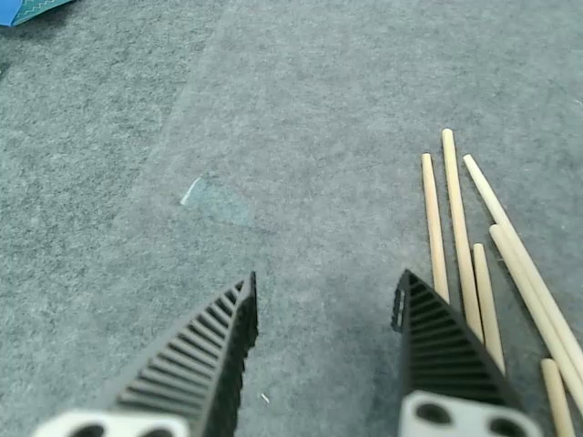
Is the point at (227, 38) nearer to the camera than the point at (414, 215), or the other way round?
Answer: point at (414, 215)
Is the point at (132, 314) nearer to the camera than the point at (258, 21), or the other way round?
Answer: point at (132, 314)
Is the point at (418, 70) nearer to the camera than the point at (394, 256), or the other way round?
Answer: point at (394, 256)
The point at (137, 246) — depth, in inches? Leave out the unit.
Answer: 8.9
